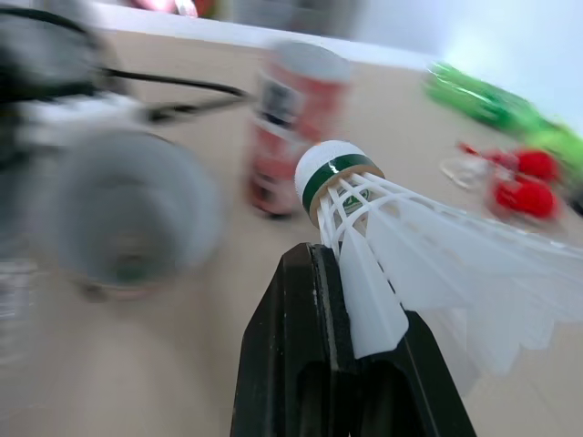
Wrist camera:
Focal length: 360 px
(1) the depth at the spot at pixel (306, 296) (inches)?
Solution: 2.5 inches.
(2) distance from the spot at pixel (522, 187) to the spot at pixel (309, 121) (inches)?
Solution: 13.2 inches.
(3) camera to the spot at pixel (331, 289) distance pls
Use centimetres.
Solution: 6.7 centimetres.
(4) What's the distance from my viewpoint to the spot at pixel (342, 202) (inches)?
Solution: 3.6 inches.
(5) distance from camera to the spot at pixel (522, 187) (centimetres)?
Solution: 45.3 centimetres.
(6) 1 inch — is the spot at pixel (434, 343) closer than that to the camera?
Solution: No.
